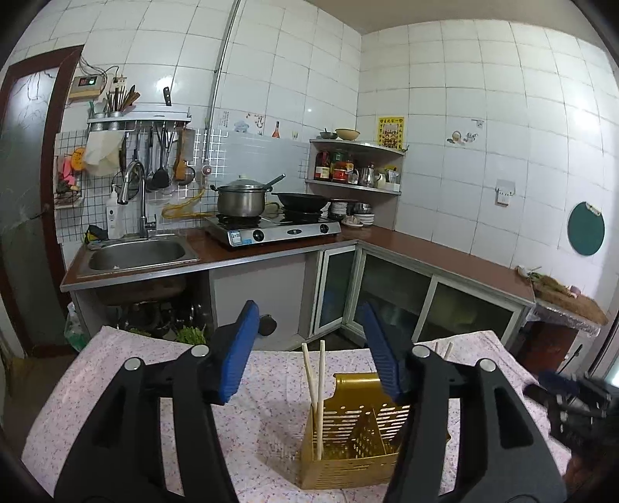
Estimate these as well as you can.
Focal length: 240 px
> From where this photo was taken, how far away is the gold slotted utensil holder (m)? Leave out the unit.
0.25
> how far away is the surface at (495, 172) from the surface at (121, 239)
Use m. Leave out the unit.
2.31
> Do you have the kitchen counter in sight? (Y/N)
Y.
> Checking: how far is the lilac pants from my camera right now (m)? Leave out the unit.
Not in frame.
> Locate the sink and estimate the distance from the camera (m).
(135, 255), 0.85 meters
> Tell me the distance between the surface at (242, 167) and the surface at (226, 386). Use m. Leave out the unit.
1.54
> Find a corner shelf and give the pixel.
(356, 166)
